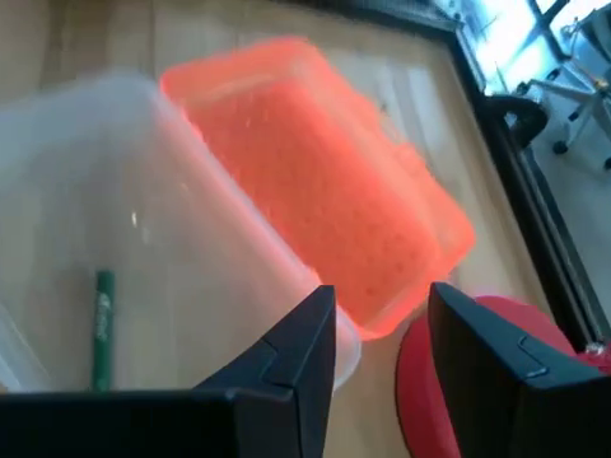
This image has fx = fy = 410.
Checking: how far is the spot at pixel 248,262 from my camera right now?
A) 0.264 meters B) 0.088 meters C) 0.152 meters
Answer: A
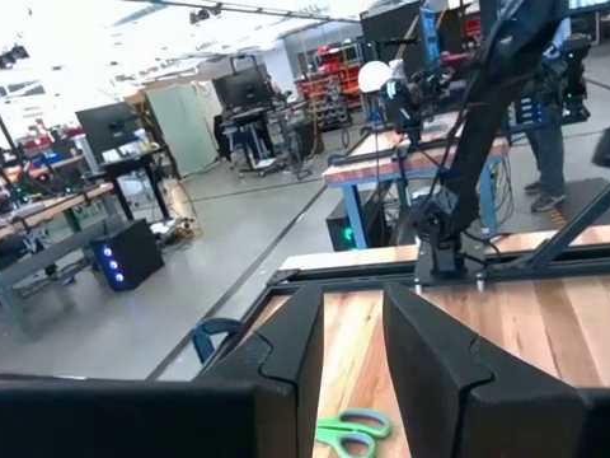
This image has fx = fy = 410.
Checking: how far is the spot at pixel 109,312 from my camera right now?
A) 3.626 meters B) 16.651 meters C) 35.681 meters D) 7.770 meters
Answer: A
